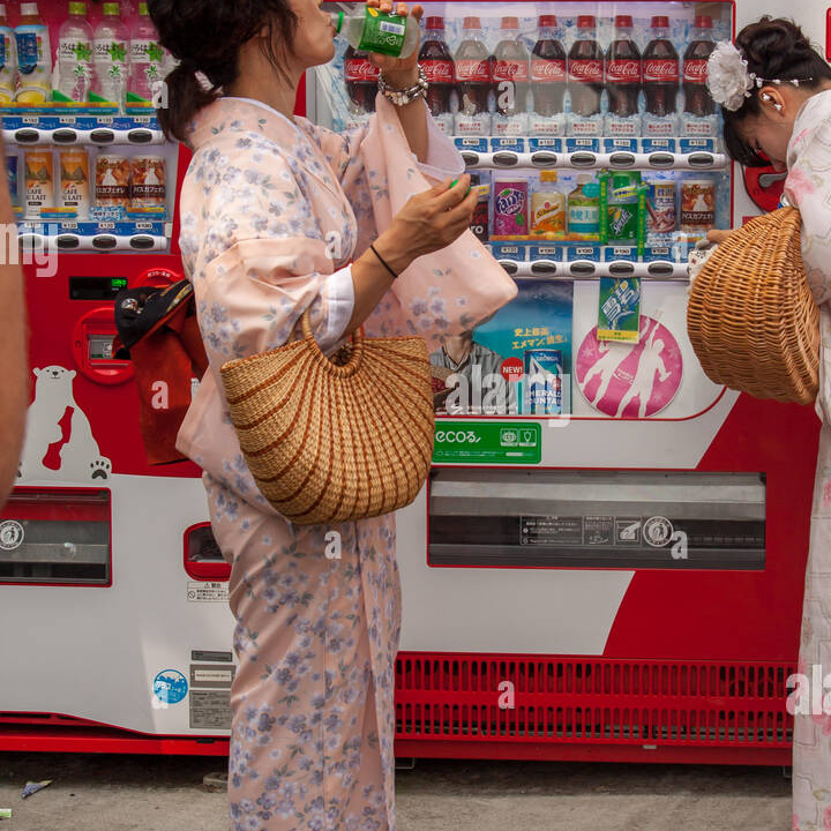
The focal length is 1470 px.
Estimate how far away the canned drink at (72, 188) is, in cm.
369.7
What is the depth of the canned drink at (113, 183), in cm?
368.2
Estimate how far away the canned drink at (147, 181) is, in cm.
368.0
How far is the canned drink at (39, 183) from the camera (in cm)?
371.7
